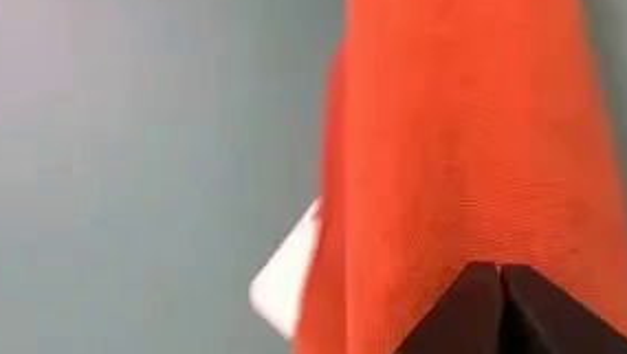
less depth (the towel at (458, 82) vs pixel (53, 47)): the towel at (458, 82)
closer: pixel (566, 42) or pixel (210, 231): pixel (566, 42)
nearer item, pixel (38, 324) vs pixel (496, 322): pixel (496, 322)
pixel (566, 42) / pixel (53, 47) distance: 23 cm
